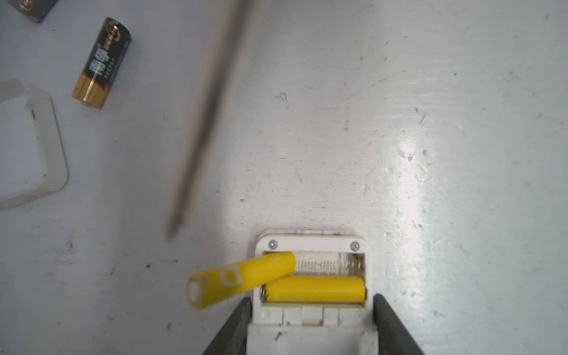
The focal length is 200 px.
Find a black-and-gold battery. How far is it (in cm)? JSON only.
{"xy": [95, 80], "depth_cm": 10.1}
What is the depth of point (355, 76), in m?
0.10
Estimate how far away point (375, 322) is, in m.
0.08
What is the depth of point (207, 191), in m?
0.10
